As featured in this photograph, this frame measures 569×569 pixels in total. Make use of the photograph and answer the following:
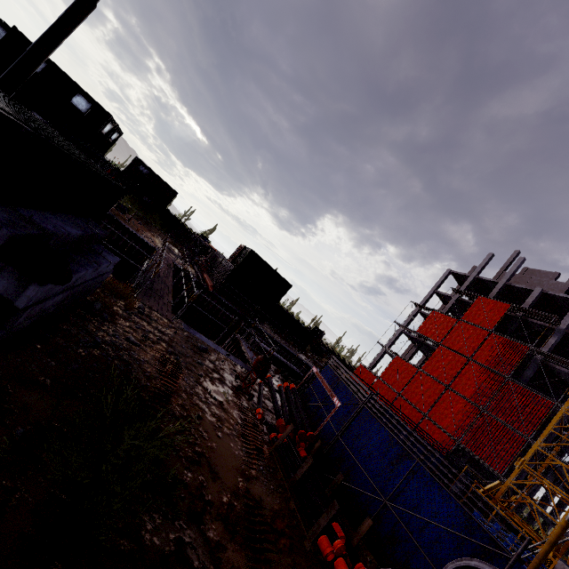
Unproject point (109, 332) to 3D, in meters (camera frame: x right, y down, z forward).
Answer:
(-3.87, 1.05, 6.30)

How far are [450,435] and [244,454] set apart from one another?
30.7 metres

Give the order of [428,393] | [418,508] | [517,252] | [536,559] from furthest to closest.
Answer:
[517,252] > [428,393] > [418,508] > [536,559]

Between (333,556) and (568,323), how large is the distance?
3716 cm

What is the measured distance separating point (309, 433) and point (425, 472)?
3147mm

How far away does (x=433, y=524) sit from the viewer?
5.44 m

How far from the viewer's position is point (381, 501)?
628cm

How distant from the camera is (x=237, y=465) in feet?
18.8

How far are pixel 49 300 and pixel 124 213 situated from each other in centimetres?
2188

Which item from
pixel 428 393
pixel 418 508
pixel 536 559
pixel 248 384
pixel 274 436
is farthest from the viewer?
pixel 428 393

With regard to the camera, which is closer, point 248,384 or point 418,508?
point 418,508

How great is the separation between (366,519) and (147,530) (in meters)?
4.35

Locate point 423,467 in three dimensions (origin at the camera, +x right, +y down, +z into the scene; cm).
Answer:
(297, 391, 608)

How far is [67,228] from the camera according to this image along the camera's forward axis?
5195 mm

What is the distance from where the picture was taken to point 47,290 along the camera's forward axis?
13.4 feet

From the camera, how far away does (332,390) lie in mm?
10109

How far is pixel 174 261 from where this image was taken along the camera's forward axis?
22.1 m

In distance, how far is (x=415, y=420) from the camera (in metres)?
31.7

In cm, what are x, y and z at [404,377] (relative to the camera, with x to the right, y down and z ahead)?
(1508, 1172, 3588)

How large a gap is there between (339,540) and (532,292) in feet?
131

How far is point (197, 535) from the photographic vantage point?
153 inches

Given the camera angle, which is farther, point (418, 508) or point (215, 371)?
point (215, 371)

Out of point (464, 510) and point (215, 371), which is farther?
point (215, 371)
